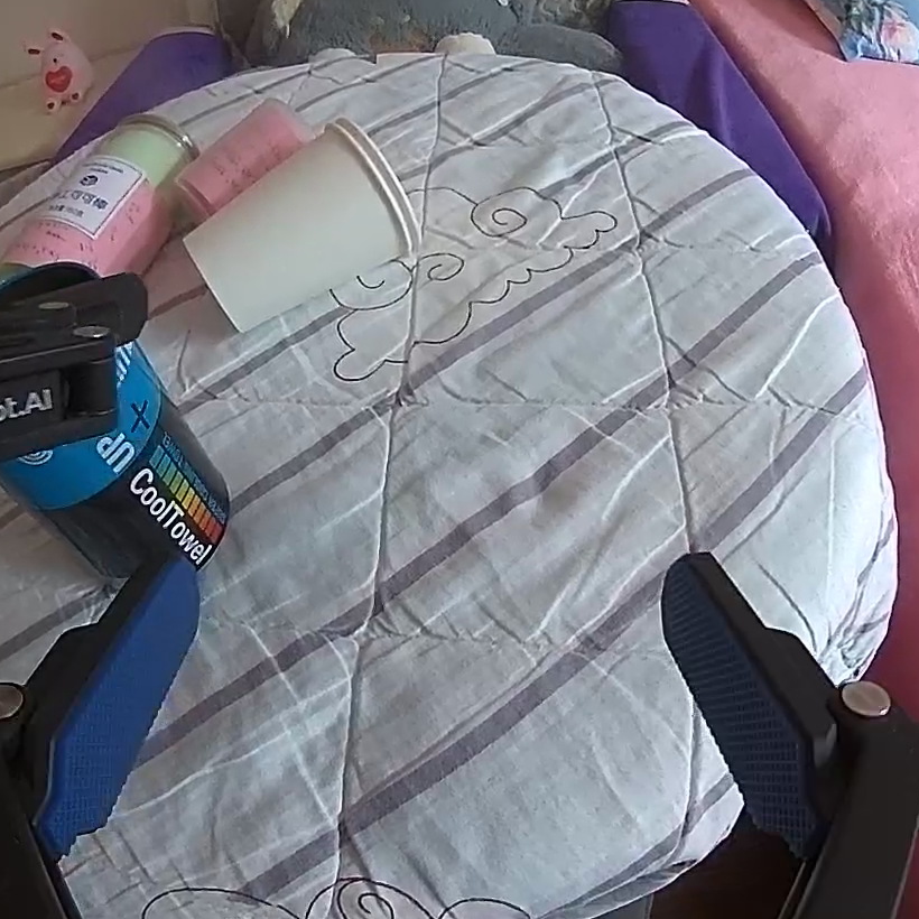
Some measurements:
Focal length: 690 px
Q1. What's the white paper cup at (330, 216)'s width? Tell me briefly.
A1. The real-world width of the white paper cup at (330, 216) is close to 6.1 centimeters.

